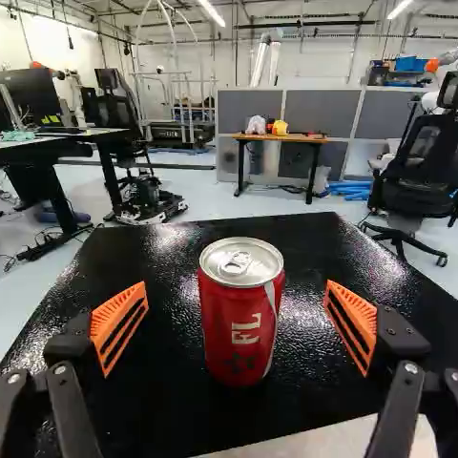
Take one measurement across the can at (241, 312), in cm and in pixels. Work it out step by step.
Physical size ~ 11.4 cm
Edges: (241, 237), (241, 385)
Size in the image = 385 - 237 = 148 px
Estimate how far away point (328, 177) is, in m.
3.079
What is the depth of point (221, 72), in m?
6.256
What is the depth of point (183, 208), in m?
2.377
